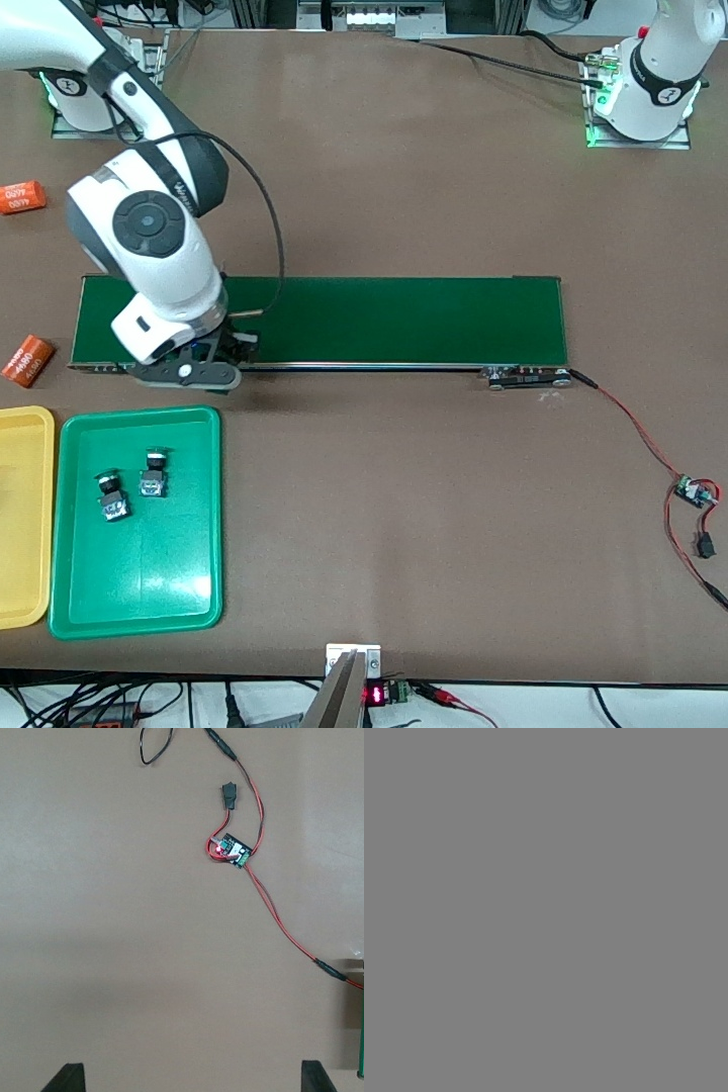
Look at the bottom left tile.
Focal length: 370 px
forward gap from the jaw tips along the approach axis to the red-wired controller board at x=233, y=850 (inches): 16
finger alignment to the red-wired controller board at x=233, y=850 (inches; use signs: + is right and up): [1, 6]
